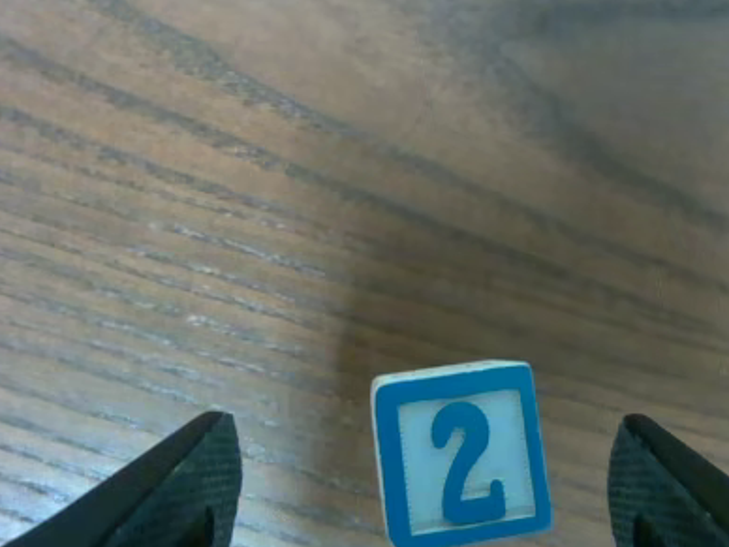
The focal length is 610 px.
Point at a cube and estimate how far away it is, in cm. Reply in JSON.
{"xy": [459, 448], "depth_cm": 10.8}
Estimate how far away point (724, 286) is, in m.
0.151
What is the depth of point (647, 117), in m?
0.158
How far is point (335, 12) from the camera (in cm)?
15.6
